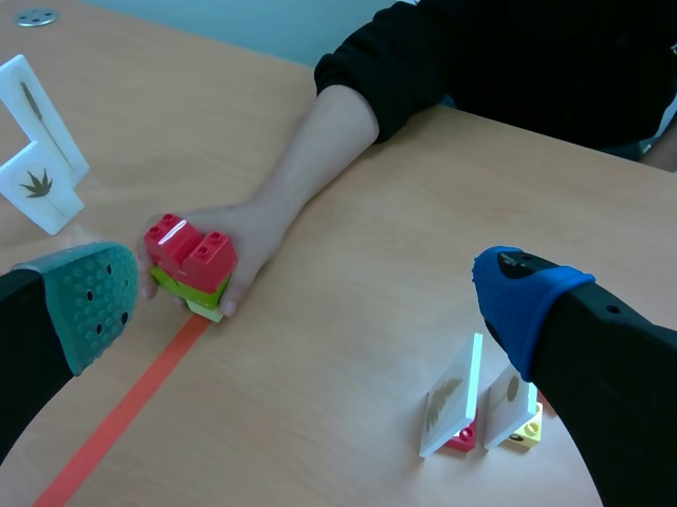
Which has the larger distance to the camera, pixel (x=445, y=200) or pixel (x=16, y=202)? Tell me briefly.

Comparing pixel (x=16, y=202) and pixel (x=445, y=200), the more distant object is pixel (x=445, y=200).

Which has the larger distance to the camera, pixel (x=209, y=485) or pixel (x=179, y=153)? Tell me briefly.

Comparing pixel (x=179, y=153) and pixel (x=209, y=485), the more distant object is pixel (x=179, y=153).

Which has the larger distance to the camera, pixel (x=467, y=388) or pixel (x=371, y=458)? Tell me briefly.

Comparing pixel (x=371, y=458) and pixel (x=467, y=388), the more distant object is pixel (x=371, y=458).

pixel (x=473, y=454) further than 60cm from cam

no

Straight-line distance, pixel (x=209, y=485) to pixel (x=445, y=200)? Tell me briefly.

The estimated distance from pixel (x=445, y=200) to pixel (x=209, y=485) is 39cm.

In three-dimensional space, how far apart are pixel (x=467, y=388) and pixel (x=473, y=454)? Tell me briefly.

The distance from pixel (x=467, y=388) to pixel (x=473, y=454) is 11cm.

